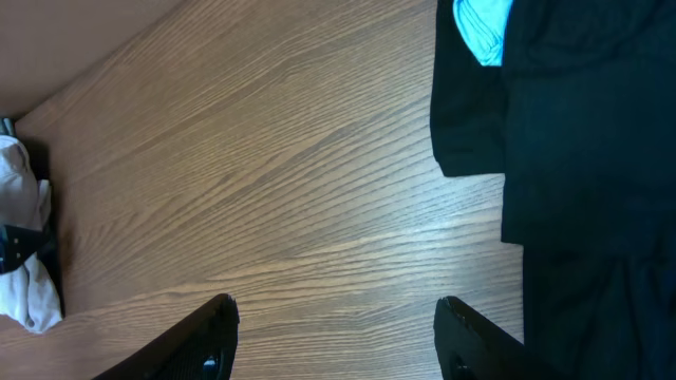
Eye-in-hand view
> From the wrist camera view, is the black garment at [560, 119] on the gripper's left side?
no
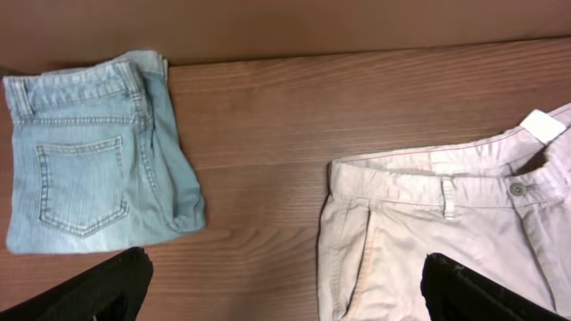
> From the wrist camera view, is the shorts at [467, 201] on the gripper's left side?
no
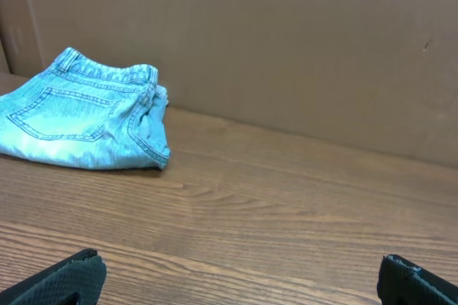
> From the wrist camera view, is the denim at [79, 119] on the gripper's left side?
yes
